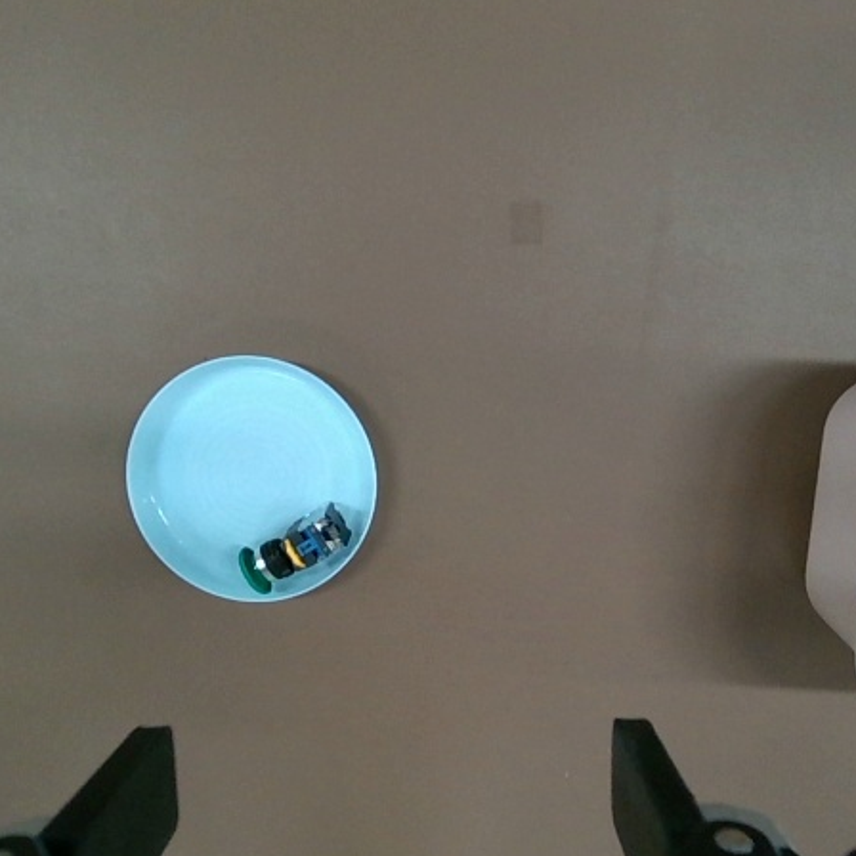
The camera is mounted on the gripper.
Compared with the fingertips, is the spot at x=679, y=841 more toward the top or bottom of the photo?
Bottom.
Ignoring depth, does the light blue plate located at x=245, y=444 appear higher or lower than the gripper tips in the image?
Higher.
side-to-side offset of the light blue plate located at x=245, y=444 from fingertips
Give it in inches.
5.5 in to the left.
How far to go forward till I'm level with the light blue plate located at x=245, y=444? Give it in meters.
0.396 m.
